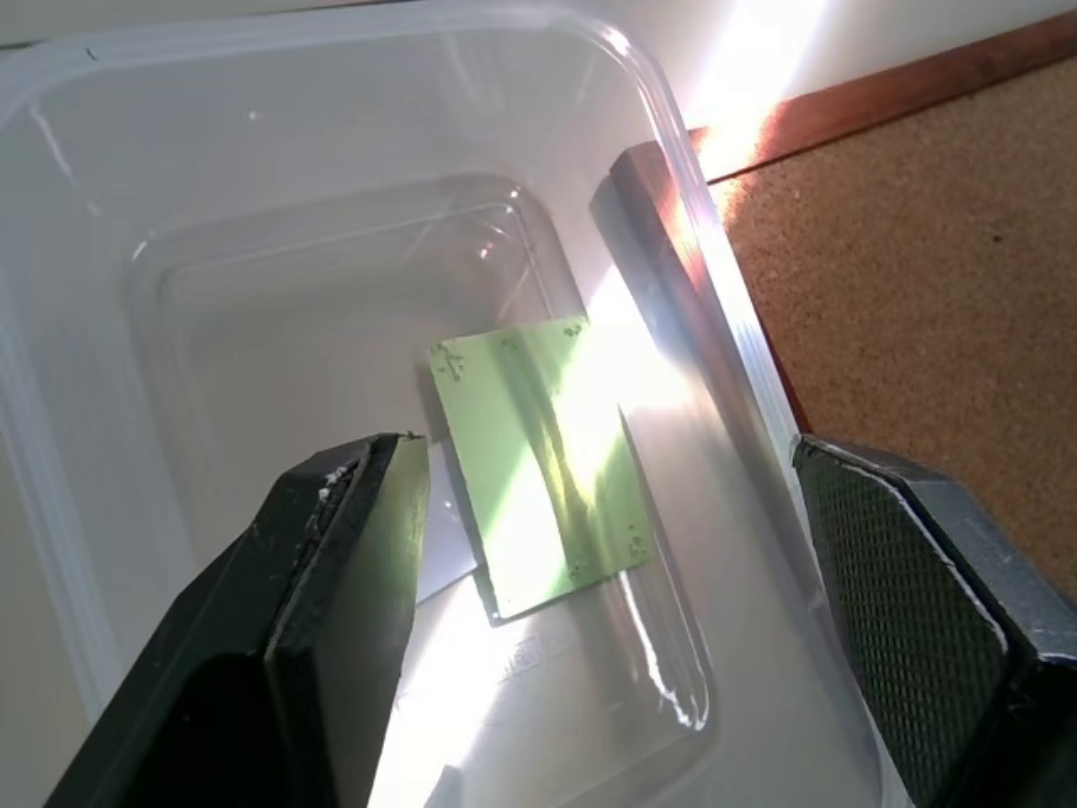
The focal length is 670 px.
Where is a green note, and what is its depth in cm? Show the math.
Location: (539, 472)
Opposite edges: (509, 327), (582, 588)
Size in pixels = sqrt((582 - 509)^2 + (588 - 327)^2) = 271 px
Actual size ≈ 7.6 cm
Depth = focal length * actual size / size in pixels = 670 * 7.6 / 271 = 18.8 cm
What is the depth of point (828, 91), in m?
0.24
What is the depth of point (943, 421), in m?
0.23
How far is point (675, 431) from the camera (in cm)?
20.3
